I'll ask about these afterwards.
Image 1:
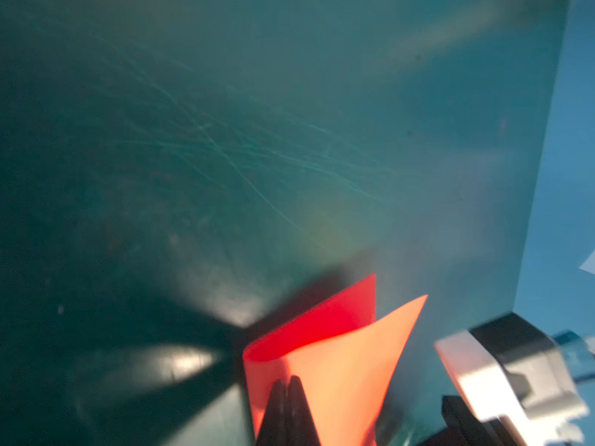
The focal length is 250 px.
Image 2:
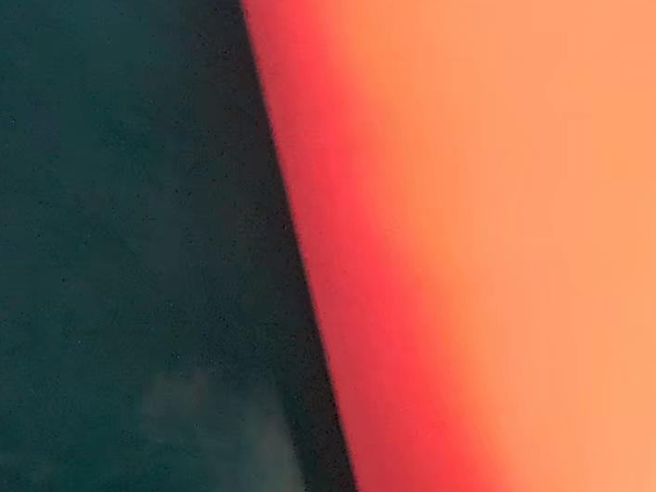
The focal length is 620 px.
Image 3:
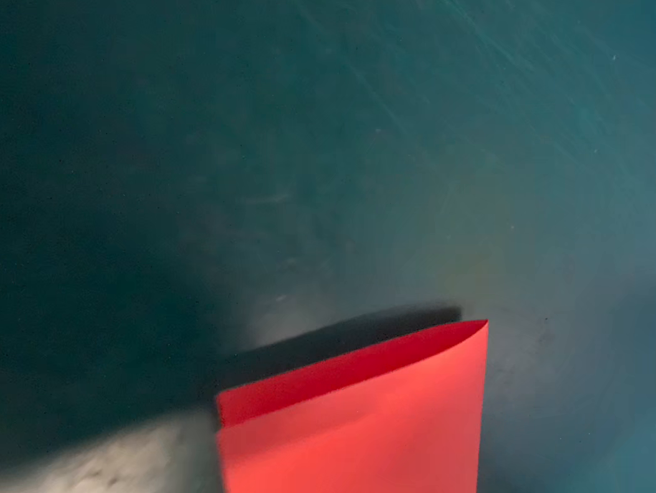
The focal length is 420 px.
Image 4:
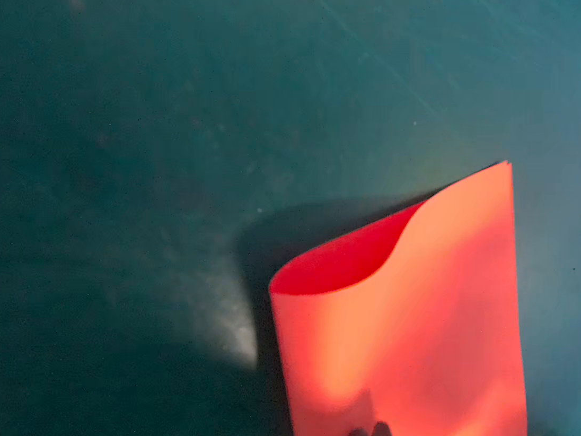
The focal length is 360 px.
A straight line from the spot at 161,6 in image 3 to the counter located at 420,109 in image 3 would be 6.3 centimetres long.
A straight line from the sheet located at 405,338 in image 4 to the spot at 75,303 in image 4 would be 7.2 centimetres long.
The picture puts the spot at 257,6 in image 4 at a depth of 6.9 centimetres.
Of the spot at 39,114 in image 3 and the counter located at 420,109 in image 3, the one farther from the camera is the counter located at 420,109 in image 3.
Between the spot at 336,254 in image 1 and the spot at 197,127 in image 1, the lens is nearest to the spot at 197,127 in image 1.
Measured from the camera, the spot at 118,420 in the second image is 8.6 centimetres away.
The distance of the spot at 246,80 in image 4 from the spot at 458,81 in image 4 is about 6.1 centimetres.
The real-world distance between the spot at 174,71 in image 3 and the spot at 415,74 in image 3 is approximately 5.9 centimetres.
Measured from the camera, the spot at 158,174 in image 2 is 8.2 centimetres away.
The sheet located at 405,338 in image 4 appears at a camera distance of 9.3 centimetres.
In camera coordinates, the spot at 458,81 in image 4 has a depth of 9.3 centimetres.
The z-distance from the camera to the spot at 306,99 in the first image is 10.1 centimetres.
